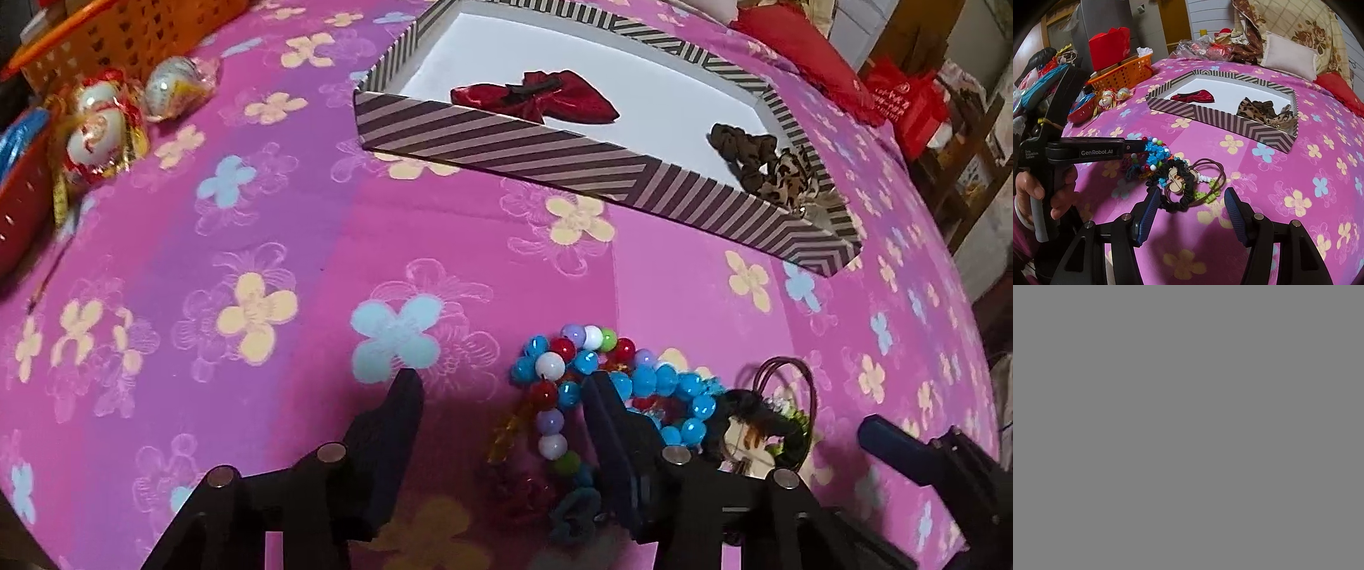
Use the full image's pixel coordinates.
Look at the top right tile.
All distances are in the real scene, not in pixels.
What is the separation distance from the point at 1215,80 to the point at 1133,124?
0.963 feet

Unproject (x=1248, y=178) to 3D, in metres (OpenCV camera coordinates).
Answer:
(0.077, 0.029, 0.165)

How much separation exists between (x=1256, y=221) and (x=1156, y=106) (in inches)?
11.95

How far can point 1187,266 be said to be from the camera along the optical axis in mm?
106

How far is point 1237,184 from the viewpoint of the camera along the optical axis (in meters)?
0.162

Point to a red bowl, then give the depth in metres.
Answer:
(1081, 112), 0.334 metres

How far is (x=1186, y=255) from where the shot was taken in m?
0.115

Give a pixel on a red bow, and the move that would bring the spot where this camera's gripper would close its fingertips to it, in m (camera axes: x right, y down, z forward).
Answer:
(1195, 96), offset (0.012, -0.176, 0.170)

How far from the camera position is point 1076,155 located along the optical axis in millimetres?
92

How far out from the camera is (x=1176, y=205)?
0.147 metres

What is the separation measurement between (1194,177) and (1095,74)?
60.0cm

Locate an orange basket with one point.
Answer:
(1127, 68)

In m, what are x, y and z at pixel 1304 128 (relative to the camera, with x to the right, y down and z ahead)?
(0.244, -0.058, 0.209)

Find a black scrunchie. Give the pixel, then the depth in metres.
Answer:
(1182,186), 0.154 metres

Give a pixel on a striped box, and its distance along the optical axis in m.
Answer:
(1210, 116), 0.226 m

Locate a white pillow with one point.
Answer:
[1289, 57]

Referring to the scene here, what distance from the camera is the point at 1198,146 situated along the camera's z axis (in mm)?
215

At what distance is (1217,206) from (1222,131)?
0.133 meters

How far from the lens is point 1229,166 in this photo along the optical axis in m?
0.181

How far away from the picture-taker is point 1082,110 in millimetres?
333

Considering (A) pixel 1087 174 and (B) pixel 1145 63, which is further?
(B) pixel 1145 63

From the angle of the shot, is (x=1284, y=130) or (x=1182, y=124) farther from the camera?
(x=1182, y=124)

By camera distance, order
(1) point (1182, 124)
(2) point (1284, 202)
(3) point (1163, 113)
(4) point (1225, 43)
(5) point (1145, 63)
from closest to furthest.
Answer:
(2) point (1284, 202)
(1) point (1182, 124)
(3) point (1163, 113)
(5) point (1145, 63)
(4) point (1225, 43)
